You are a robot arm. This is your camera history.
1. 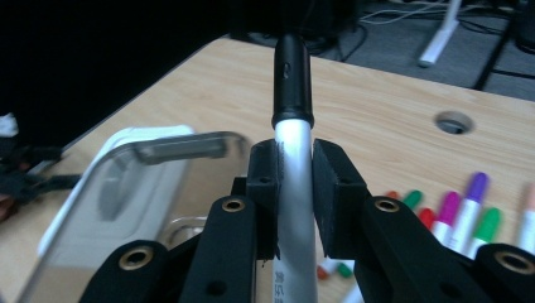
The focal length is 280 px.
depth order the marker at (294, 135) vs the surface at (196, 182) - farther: The surface at (196, 182)
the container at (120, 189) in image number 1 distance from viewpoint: 40 centimeters
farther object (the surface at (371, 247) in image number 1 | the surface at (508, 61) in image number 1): The surface at (508, 61) in image number 1
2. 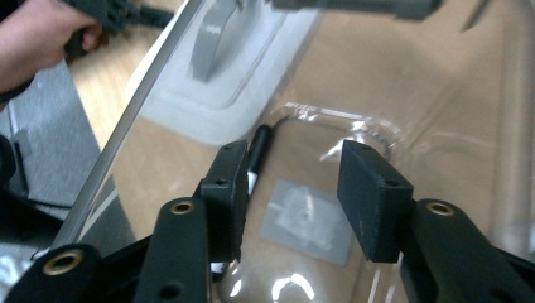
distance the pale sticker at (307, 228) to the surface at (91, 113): 28 centimeters
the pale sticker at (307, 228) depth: 22 centimeters
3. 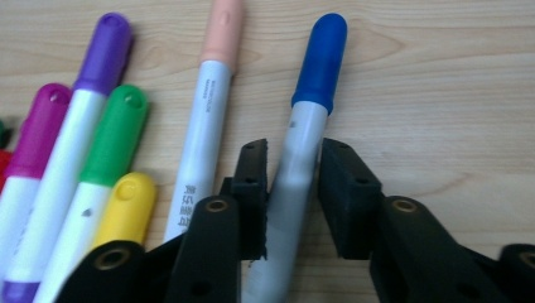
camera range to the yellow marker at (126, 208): 10 centimeters
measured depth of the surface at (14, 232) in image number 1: 40 centimeters
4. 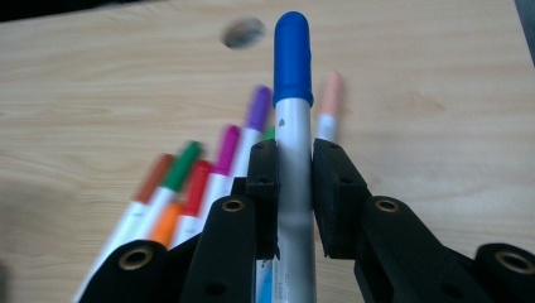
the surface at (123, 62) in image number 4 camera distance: 34 centimeters
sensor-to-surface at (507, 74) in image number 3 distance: 12 centimeters
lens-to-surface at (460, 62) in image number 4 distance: 22 centimeters
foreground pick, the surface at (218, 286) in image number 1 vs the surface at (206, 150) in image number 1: The surface at (218, 286) in image number 1
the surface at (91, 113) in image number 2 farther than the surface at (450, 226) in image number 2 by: 26 centimeters
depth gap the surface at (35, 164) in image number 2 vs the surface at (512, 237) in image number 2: 99 centimeters
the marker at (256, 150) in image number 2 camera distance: 24 centimeters
